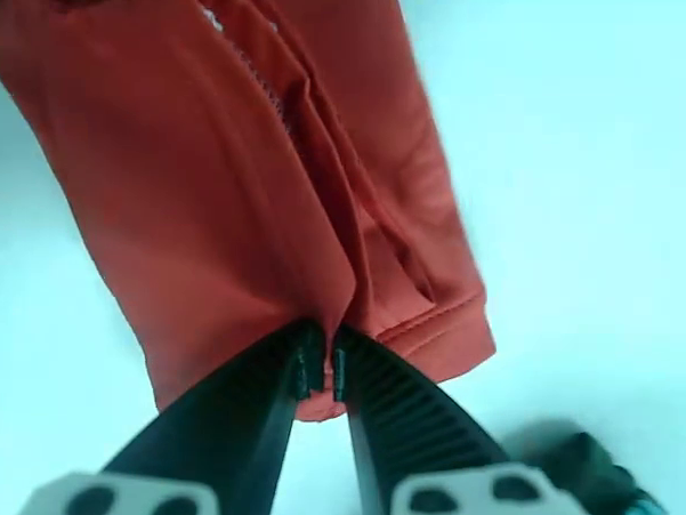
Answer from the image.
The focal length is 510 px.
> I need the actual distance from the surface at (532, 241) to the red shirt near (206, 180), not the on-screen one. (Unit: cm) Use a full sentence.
A straight line from the surface at (532, 241) to the red shirt near (206, 180) would be 11.5 cm long.
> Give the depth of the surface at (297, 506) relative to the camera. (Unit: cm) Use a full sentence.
The distance between the lens and the surface at (297, 506) is 22.0 cm.
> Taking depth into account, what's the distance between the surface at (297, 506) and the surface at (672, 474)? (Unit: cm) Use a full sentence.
In the real scene, the surface at (297, 506) and the surface at (672, 474) are separated by 17.0 cm, point to point.
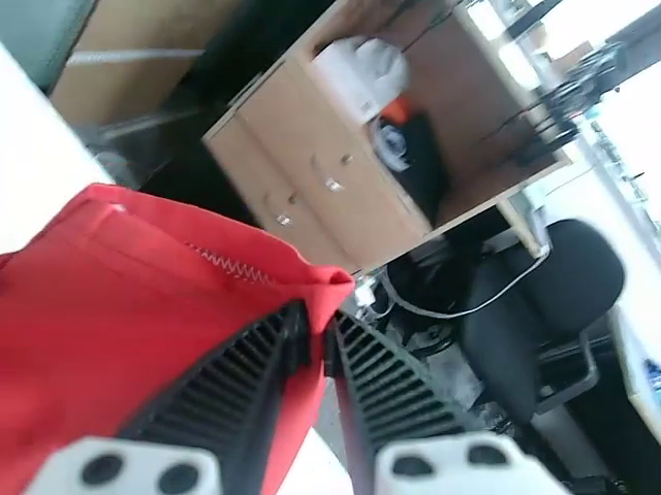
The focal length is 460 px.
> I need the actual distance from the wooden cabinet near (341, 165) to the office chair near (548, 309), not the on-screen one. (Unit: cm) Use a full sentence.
A straight line from the wooden cabinet near (341, 165) to the office chair near (548, 309) would be 111.1 cm long.
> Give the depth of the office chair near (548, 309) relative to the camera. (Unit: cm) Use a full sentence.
The distance between the lens and the office chair near (548, 309) is 173.9 cm.
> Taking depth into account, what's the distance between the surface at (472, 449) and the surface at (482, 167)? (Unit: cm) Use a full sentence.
In the real scene, the surface at (472, 449) and the surface at (482, 167) are separated by 113.5 cm, point to point.
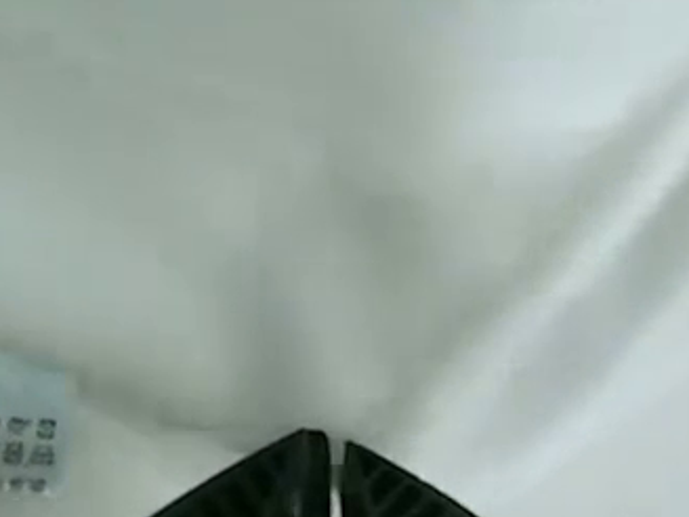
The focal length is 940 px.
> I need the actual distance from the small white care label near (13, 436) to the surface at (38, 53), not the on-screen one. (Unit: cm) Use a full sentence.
A straight line from the small white care label near (13, 436) to the surface at (38, 53) would be 6.5 cm long.
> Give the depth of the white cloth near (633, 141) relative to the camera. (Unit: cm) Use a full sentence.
The distance between the lens and the white cloth near (633, 141) is 14.0 cm.
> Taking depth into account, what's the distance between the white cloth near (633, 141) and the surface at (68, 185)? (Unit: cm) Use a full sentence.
In the real scene, the white cloth near (633, 141) and the surface at (68, 185) are separated by 8.5 cm, point to point.
